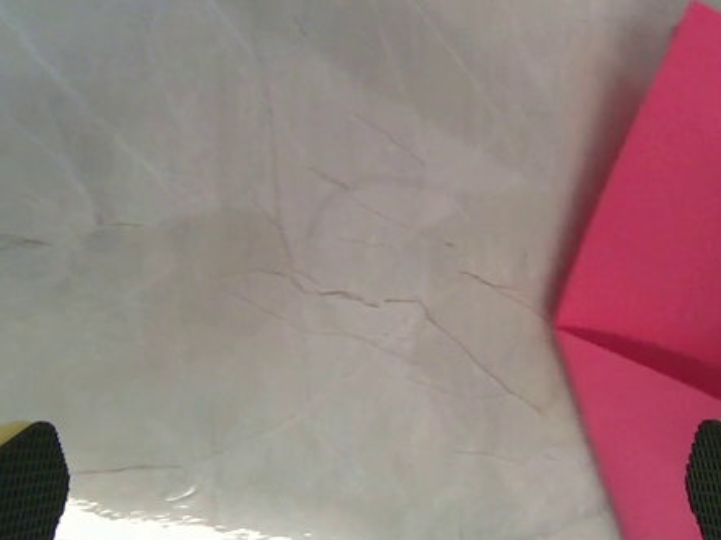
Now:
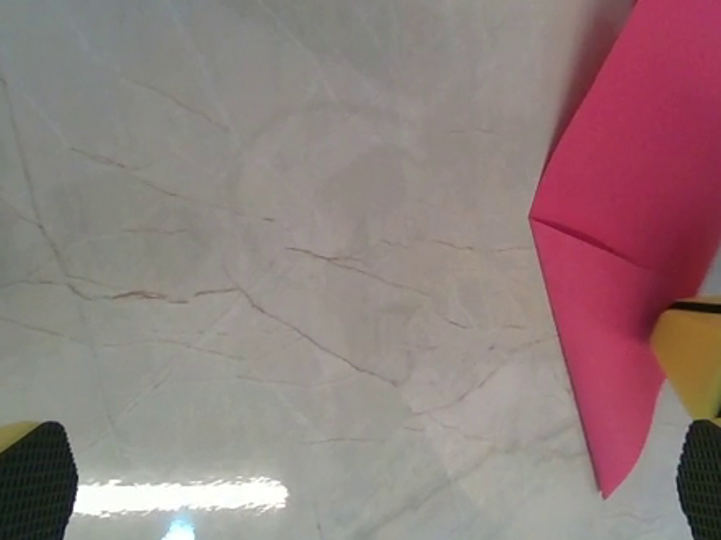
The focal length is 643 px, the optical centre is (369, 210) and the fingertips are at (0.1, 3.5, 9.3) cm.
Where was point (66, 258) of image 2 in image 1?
[294, 256]
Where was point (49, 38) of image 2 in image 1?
[305, 80]
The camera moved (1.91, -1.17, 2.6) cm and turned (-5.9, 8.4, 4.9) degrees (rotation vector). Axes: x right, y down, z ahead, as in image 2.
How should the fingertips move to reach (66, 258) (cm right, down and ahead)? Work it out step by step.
In image 1: (294, 256)
Lens distortion: small
Without the rotation = (294, 256) rotated by (5.9, -8.4, -4.9) degrees = (198, 201)
Disparity in x = 198 − 66 = 132 px
Pixels from centre = 198 − 369 = -171 px
Depth = (focal length × move right − pixels from centre × move ahead) ÷ disparity = (643 × 1.91 − (-171) × 2.6) ÷ 132 = (1228.13 − (-444.6)) ÷ 132 = 1672.73 ÷ 132 = 12.7 cm
Right of the camera = (x − centre x) × depth ÷ focal length = (66 − 369) × 12.7 ÷ 643 = -6.0 cm
Down from the camera = (y − centre y) × depth ÷ focal length = (258 − 210) × 12.7 ÷ 643 = 0.9 cm
Offset = (right, down, depth) − fingertips = (-6.0, 0.9, 12.7) − (0.1, 3.5, 9.3) = (-6.1, -2.6, 3.4) cm
Between the fingers? no
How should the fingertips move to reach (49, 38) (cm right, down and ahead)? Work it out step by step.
In image 1: (305, 80)
Lens distortion: small
Without the rotation = (305, 80) rotated by (5.9, -8.4, -4.9) degrees = (190, 15)
Disparity in x = 190 − 49 = 141 px
Pixels from centre = 190 − 369 = -179 px
Depth = (focal length × move right − pixels from centre × move ahead) ÷ disparity = (643 × 1.91 − (-179) × 2.6) ÷ 141 = (1228.13 − (-465.4)) ÷ 141 = 1693.53 ÷ 141 = 12.0 cm
Right of the camera = (x − centre x) × depth ÷ focal length = (49 − 369) × 12.0 ÷ 643 = -6.0 cm
Down from the camera = (y − centre y) × depth ÷ focal length = (38 − 210) × 12.0 ÷ 643 = -3.2 cm
Offset = (right, down, depth) − fingertips = (-6.0, -3.2, 12.0) − (0.1, 3.5, 9.3) = (-6.1, -6.7, 2.7) cm
Between the fingers? no
